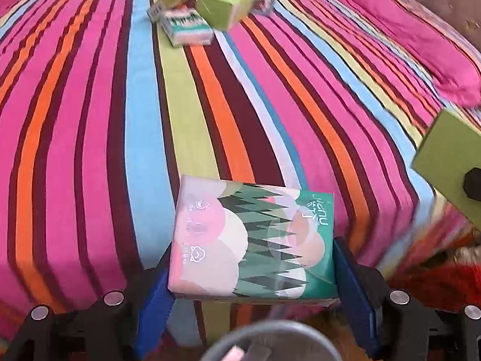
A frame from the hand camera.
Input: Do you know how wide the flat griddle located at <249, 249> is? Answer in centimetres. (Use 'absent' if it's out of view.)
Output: absent
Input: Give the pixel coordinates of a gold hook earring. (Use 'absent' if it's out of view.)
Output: absent
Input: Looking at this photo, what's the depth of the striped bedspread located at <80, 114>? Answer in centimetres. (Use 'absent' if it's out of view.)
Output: 19.5 cm
